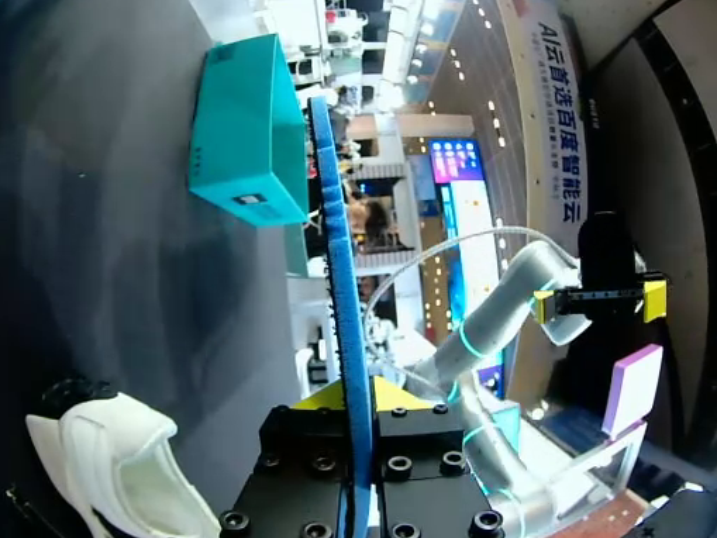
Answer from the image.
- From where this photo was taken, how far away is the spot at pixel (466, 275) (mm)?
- That's 6752 mm.
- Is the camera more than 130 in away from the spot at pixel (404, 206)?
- yep
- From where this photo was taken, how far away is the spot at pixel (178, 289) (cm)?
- Estimated at 35.9 cm.
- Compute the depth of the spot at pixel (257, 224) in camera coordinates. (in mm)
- 697 mm, roughly.
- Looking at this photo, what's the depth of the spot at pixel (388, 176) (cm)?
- I'd estimate 689.2 cm.
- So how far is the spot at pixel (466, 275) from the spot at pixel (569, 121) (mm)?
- Estimated: 4266 mm.
